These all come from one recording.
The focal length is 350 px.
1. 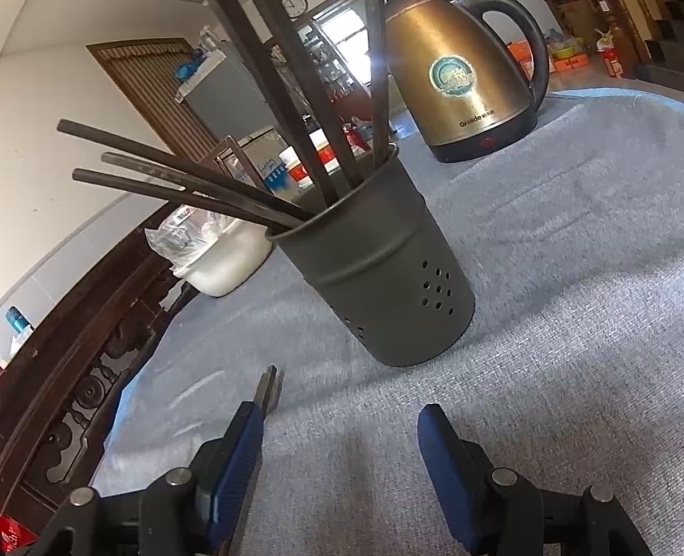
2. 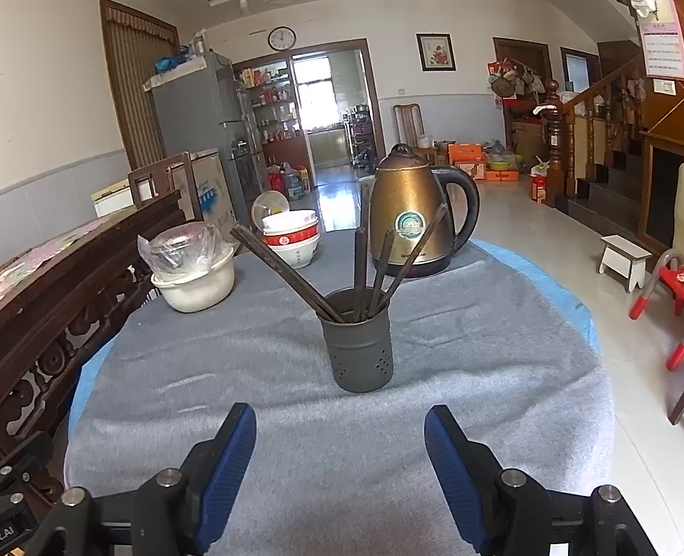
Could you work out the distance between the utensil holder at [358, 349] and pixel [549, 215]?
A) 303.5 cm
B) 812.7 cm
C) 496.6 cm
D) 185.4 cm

A

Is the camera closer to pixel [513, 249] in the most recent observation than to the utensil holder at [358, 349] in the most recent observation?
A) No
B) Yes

A

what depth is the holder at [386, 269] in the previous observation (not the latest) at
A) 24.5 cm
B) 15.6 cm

B

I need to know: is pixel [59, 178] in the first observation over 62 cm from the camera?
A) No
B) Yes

B

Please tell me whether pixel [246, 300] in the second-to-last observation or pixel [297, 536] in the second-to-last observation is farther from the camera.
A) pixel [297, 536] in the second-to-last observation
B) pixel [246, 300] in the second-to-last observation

B

